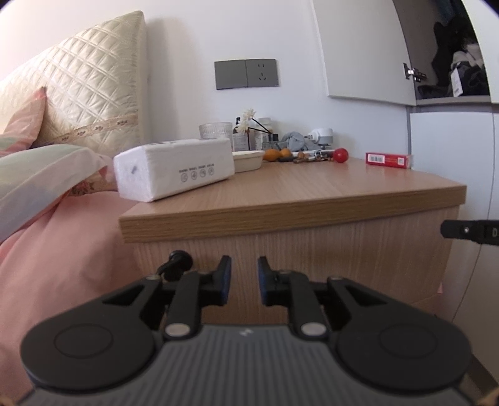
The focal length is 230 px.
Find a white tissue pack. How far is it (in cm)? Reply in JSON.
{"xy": [175, 169], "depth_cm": 23.5}
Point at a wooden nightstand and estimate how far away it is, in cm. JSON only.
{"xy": [312, 190], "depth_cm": 21.5}
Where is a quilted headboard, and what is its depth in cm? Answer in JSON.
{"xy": [94, 78], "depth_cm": 39.8}
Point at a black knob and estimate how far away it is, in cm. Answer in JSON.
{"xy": [179, 261], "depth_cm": 19.4}
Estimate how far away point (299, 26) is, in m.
0.519
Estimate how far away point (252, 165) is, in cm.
38.3
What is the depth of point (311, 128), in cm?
61.5
